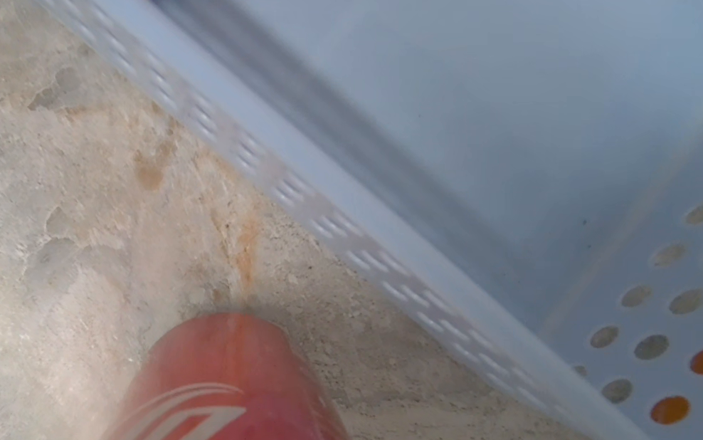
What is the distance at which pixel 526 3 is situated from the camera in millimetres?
195

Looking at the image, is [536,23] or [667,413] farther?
[536,23]

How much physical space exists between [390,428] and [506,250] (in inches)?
2.83

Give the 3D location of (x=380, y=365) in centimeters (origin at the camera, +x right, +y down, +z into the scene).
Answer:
(0.9, 5.0, 17.8)

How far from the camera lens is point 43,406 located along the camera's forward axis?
0.468 feet

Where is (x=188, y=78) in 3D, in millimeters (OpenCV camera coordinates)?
(-28, -23, 82)

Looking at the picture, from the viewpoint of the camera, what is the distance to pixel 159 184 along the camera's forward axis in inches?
6.28

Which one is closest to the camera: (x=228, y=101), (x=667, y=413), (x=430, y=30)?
(x=228, y=101)

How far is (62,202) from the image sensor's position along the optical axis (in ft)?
0.490

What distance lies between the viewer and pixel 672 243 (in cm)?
18.1

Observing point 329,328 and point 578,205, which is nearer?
point 329,328

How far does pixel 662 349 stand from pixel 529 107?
3.23 inches

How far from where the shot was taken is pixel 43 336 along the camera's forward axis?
0.144 m

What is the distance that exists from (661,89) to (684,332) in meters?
0.087

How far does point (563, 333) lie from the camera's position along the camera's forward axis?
185 millimetres

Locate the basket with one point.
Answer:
[295, 176]

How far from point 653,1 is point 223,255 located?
16.5cm

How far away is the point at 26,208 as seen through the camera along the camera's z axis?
14.6cm
